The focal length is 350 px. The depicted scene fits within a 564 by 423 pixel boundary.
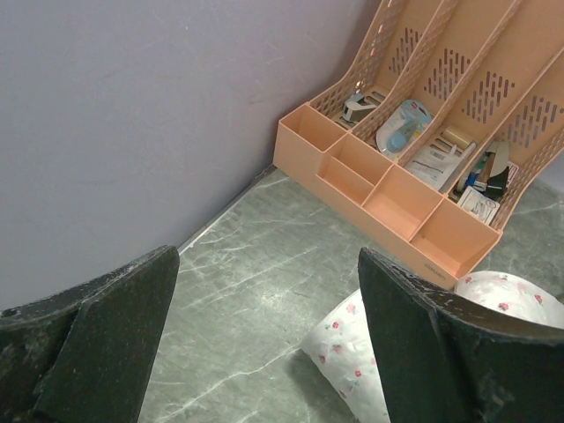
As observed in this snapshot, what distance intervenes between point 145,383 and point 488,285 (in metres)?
0.40

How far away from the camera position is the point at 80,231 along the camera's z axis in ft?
1.03

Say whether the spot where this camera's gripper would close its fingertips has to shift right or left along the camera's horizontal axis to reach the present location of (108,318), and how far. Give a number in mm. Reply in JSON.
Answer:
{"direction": "left", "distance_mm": 43}

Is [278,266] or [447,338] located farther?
[278,266]

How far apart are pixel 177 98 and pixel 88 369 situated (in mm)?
285

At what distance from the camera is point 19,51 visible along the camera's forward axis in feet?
0.64

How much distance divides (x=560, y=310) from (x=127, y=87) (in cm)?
48.3

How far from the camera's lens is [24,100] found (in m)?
0.21

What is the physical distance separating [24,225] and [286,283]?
0.954 ft

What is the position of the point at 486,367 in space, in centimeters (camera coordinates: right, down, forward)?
(4.1, 3.0, 6.8)

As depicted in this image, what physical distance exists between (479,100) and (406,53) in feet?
0.51

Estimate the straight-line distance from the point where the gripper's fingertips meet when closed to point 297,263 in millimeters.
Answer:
325

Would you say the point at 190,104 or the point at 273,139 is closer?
the point at 190,104

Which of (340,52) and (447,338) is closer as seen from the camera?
(447,338)

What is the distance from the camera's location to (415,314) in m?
0.10

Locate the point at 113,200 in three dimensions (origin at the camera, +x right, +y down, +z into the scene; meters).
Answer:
(-0.159, -0.013, 0.326)

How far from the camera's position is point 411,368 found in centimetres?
9.9

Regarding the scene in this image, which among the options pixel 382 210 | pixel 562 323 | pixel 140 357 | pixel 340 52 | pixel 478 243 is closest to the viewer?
pixel 140 357

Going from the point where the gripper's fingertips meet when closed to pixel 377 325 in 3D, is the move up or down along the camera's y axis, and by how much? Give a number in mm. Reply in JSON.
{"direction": "down", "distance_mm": 23}

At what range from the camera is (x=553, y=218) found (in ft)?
1.91

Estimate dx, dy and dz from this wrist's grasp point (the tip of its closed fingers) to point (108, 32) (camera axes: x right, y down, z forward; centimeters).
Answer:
(-11.7, -14.1, 8.0)

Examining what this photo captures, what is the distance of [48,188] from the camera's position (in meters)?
0.26

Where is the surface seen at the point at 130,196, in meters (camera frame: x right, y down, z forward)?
(-0.150, -0.017, 0.344)

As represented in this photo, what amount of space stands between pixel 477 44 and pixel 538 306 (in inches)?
16.28

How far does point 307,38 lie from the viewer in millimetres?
443

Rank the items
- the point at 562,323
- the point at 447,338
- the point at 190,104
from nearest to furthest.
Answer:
the point at 447,338 < the point at 190,104 < the point at 562,323

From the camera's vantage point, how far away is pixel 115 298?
0.287 feet
